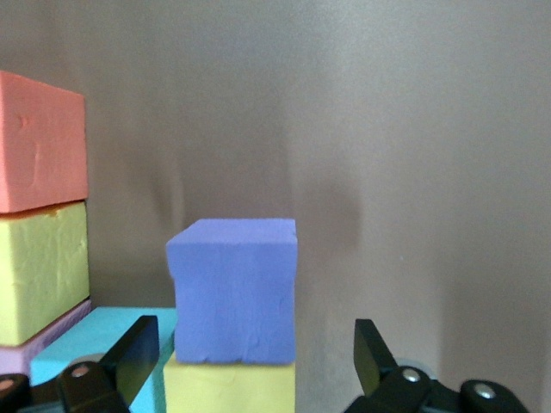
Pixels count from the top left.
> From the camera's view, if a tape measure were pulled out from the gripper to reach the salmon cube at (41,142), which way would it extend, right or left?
left
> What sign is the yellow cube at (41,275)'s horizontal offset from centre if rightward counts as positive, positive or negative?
negative
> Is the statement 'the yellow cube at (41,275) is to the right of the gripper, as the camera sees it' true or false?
false
